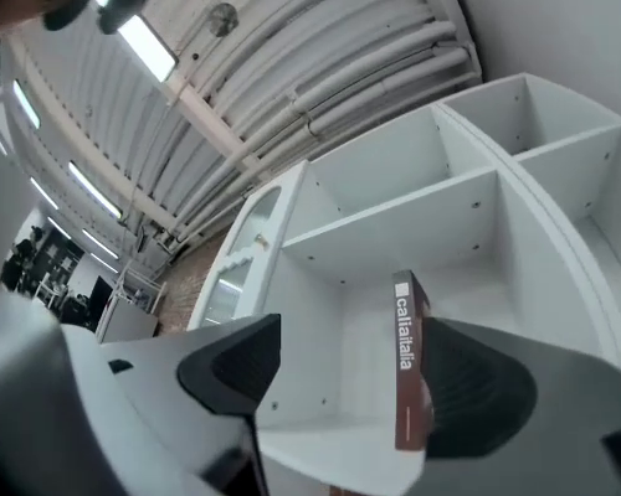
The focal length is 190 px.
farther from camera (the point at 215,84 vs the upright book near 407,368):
the point at 215,84
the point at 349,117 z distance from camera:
931 millimeters
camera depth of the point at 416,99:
730 millimeters
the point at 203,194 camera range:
1668 millimeters
